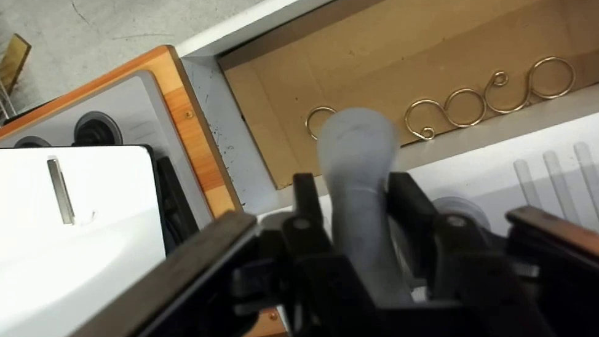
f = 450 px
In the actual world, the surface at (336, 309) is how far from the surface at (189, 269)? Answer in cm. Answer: A string stretched from the surface at (336, 309) to the surface at (189, 269) would measure 3.7 centimetres.
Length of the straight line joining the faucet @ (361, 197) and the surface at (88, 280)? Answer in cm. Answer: The distance of the faucet @ (361, 197) from the surface at (88, 280) is about 31.2 centimetres.
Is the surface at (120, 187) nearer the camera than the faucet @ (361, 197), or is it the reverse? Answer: From the camera's viewpoint, the closer of the surface at (120, 187) and the faucet @ (361, 197) is the faucet @ (361, 197).
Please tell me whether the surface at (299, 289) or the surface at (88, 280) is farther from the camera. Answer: Checking the surface at (299, 289) against the surface at (88, 280), the farther from the camera turns out to be the surface at (88, 280).
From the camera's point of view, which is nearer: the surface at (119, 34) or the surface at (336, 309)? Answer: Measured from the camera, the closer of the surface at (119, 34) and the surface at (336, 309) is the surface at (336, 309).
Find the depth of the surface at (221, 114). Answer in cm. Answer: From the lens, the surface at (221, 114) is about 41.6 centimetres away.
